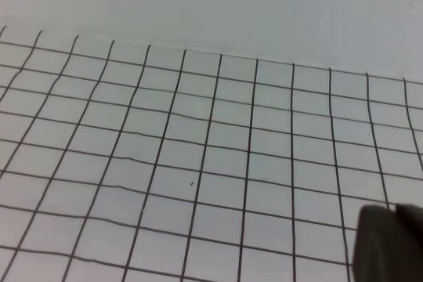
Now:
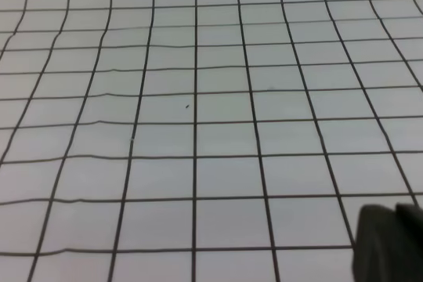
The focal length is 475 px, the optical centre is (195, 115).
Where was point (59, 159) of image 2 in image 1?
[82, 218]
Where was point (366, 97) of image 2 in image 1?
[339, 205]
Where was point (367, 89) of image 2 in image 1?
[342, 197]
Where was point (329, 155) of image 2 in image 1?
[296, 257]
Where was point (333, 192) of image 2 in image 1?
out of view
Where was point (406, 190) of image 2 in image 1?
out of view
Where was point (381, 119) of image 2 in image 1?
[346, 229]
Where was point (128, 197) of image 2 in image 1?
[130, 265]
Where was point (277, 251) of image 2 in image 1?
out of view
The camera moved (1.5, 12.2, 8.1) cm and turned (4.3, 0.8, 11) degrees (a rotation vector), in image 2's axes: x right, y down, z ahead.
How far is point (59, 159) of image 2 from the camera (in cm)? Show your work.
In image 1: (82, 218)
Lens distortion: small
With the camera's turn undone = (82, 218) rotated by (-4.3, -0.8, -11) degrees = (98, 277)
Parallax in y = 277 − 159 = 118 px
Pixels from centre = 277 − 115 = 162 px
Depth = (focal length × move down − pixels from centre × move ahead) / parallax = (475 × 12.2 − 162 × 8.1) / 118 = (5795 − 1312.2) / 118 = 4482.8 / 118 = 38.0 cm
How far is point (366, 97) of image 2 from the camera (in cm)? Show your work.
In image 1: (339, 205)
Lens distortion: small
With the camera's turn undone = (339, 205) rotated by (-4.3, -0.8, -11) degrees = (352, 213)
Parallax in y = 213 − 97 = 116 px
Pixels from centre = 213 − 115 = 98 px
Depth = (focal length × move down − pixels from centre × move ahead) / parallax = (475 × 12.2 − 98 × 8.1) / 116 = (5795 − 793.8) / 116 = 5001.2 / 116 = 43.1 cm
